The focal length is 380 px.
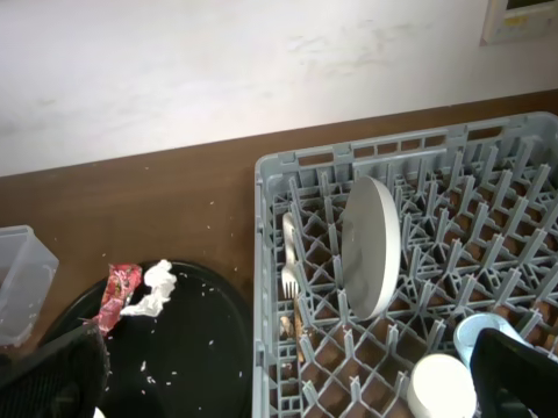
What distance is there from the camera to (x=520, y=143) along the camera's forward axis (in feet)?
2.10

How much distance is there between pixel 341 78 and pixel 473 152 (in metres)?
0.29

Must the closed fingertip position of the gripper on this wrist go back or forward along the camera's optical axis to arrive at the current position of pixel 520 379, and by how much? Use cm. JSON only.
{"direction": "back", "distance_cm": 2.0}

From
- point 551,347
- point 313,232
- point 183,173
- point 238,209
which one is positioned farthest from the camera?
point 183,173

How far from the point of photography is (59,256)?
736 mm

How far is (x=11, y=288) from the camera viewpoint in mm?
591

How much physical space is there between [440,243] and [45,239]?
750mm

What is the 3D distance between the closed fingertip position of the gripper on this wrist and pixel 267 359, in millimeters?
403

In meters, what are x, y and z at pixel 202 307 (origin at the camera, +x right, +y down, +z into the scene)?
(-0.120, 0.155, 0.599)

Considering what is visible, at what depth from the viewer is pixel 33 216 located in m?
0.83

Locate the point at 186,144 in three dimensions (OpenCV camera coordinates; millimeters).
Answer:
(-214, -150, 877)

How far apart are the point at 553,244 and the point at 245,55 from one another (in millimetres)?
608

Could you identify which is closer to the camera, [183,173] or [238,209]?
[238,209]

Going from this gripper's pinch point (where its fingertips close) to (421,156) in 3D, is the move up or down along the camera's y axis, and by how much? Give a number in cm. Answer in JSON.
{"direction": "up", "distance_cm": 12.6}

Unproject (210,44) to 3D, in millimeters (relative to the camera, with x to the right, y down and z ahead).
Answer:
(-126, -306, 700)

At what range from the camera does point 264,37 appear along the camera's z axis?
692 millimetres

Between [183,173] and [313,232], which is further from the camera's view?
[183,173]

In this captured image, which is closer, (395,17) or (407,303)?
(407,303)

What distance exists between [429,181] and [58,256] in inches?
28.09

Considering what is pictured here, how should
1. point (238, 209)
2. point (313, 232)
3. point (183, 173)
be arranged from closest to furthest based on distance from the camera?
1. point (313, 232)
2. point (238, 209)
3. point (183, 173)

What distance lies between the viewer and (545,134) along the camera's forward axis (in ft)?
2.01

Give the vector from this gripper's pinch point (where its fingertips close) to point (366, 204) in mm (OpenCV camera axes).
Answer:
(115, -40, 404)

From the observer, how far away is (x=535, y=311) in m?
0.48

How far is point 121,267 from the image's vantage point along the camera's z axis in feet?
2.14

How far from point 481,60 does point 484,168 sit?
0.790 feet

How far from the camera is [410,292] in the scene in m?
0.54

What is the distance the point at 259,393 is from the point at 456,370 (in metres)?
0.21
